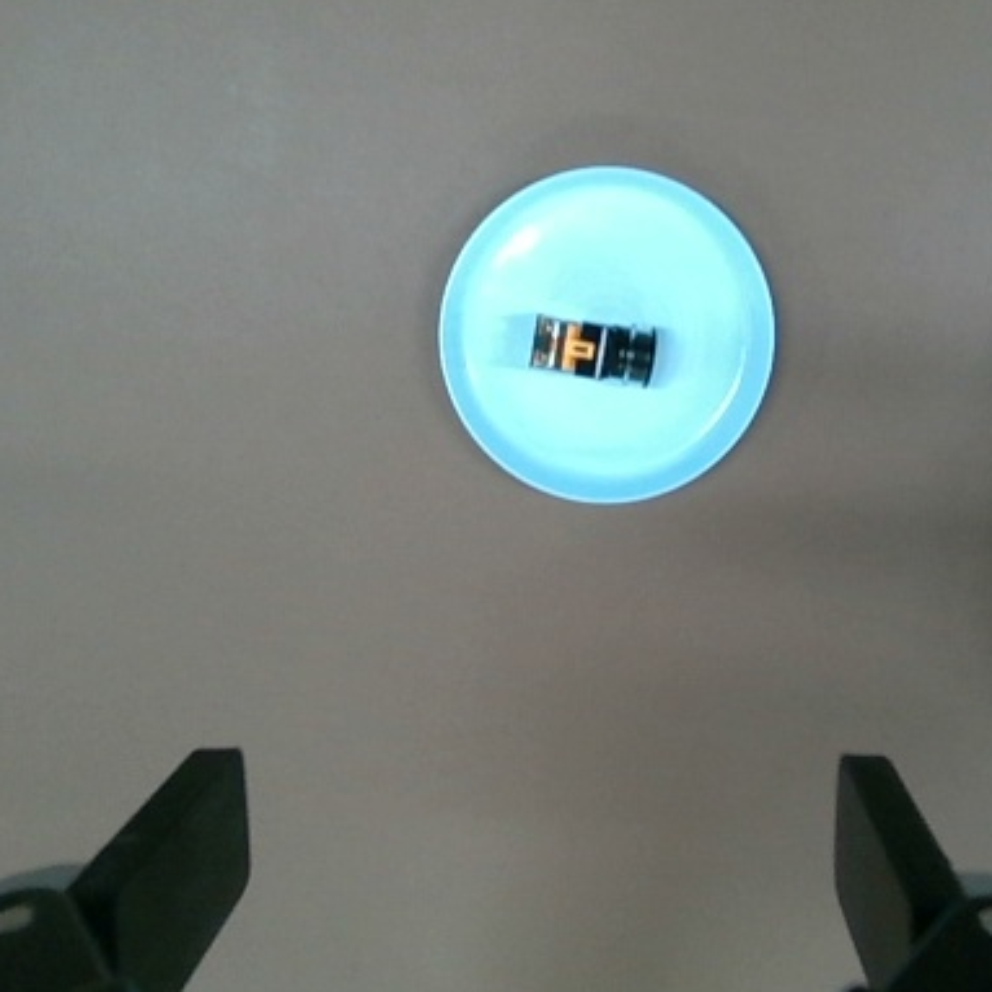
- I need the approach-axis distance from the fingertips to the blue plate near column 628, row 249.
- 41.3 centimeters
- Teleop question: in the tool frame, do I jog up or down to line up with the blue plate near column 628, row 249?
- up
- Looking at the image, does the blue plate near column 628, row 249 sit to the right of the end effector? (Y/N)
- Y
